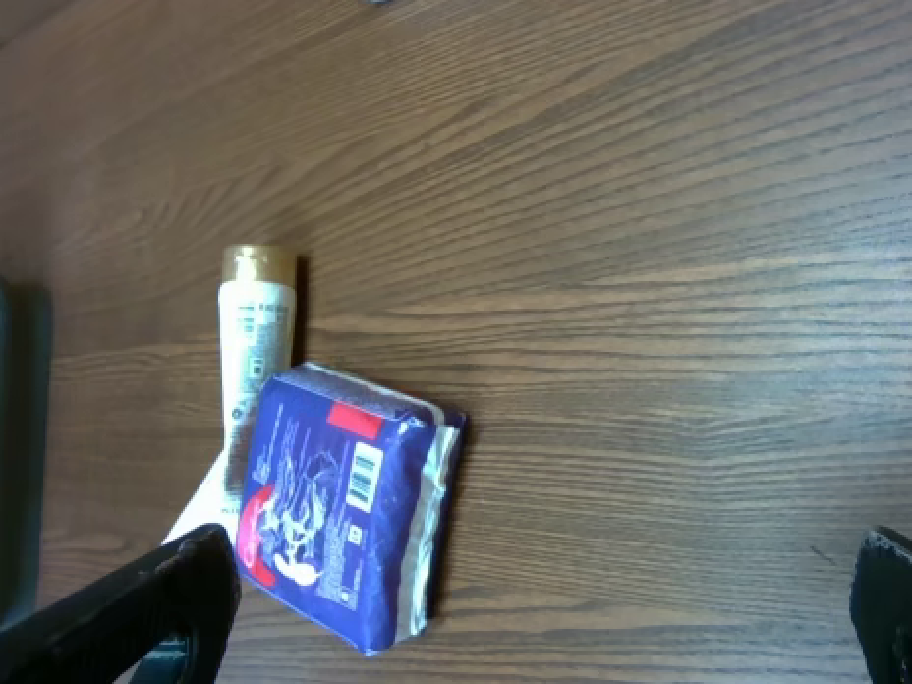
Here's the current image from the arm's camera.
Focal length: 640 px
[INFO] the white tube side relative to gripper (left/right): Left.
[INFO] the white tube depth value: 41.2cm.
